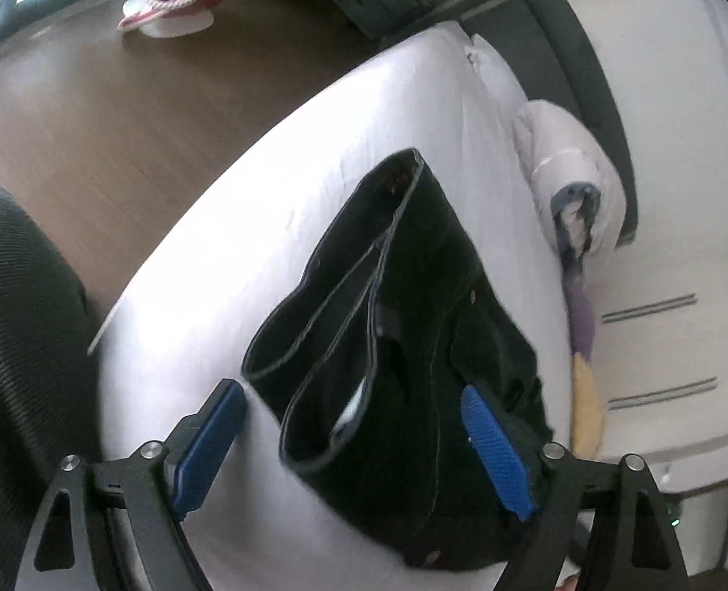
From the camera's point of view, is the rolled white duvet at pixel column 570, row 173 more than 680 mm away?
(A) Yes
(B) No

A

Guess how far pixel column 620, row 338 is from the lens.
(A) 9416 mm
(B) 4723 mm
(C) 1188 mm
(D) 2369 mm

D

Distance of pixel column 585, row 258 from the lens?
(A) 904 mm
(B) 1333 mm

B

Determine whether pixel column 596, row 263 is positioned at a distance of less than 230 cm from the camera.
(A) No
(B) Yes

B

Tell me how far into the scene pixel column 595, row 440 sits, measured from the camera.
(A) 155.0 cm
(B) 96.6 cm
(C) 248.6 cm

B

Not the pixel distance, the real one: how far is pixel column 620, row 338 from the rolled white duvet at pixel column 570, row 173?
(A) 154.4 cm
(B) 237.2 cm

B

